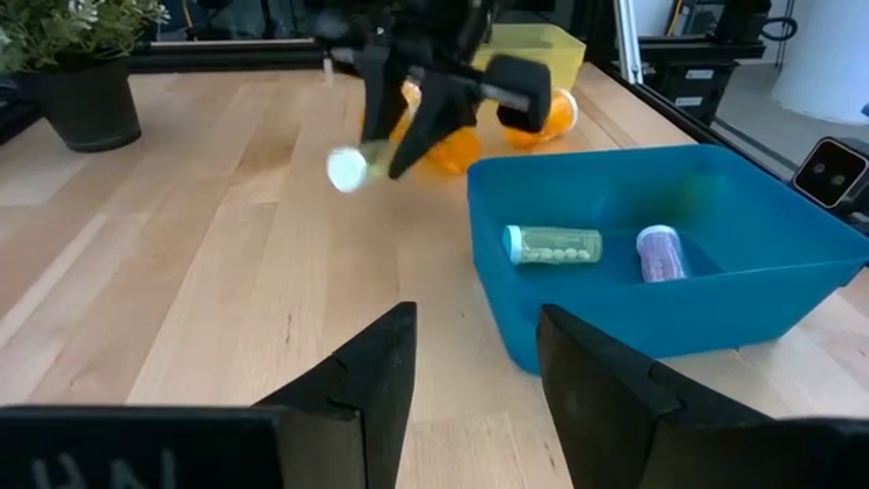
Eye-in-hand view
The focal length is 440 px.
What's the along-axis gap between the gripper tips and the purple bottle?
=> 0.168 m
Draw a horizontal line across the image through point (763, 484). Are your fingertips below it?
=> no
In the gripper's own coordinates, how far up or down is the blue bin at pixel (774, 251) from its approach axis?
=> 0.035 m down
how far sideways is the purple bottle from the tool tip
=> 0.131 m to the right
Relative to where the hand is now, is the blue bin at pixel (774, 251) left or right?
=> right
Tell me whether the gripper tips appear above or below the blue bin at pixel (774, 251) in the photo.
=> below
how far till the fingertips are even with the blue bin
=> 0.150 m
